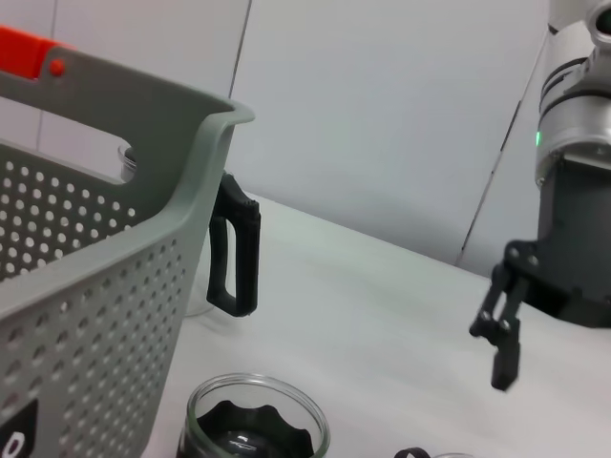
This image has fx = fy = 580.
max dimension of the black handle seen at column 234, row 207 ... 10.5 centimetres.
